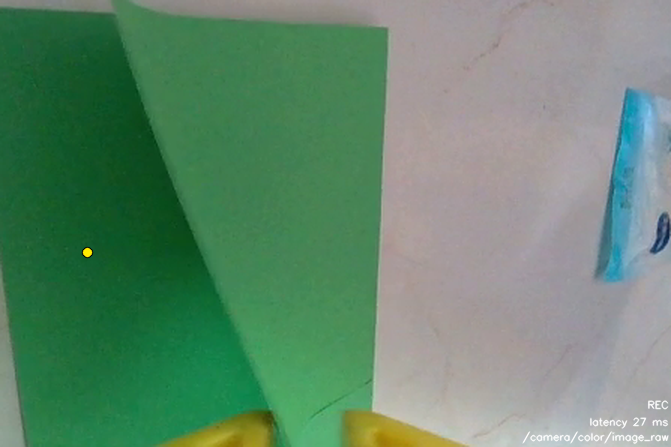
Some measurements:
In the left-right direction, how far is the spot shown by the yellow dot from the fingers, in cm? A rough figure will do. 4 centimetres left
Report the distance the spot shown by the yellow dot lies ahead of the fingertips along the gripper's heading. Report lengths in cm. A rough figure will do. 3 centimetres
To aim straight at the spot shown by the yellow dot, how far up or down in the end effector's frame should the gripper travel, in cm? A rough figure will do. 2 centimetres up
